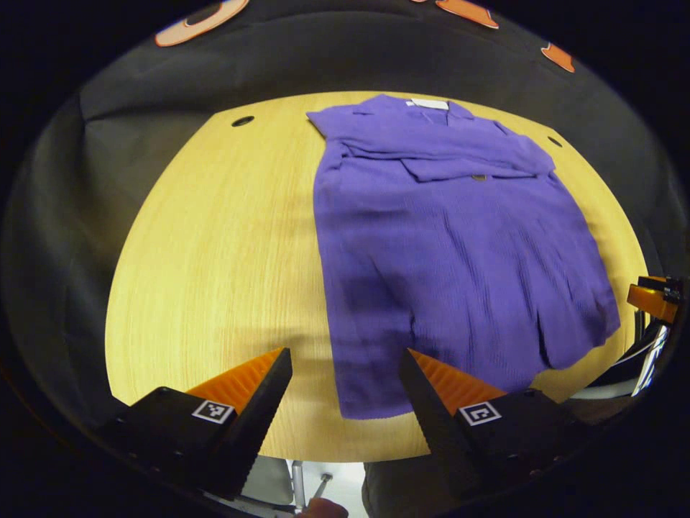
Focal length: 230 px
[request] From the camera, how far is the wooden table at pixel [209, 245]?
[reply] 9.7 in
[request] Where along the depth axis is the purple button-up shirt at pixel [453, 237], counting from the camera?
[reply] 8.9 in
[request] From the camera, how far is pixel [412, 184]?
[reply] 10.6 in
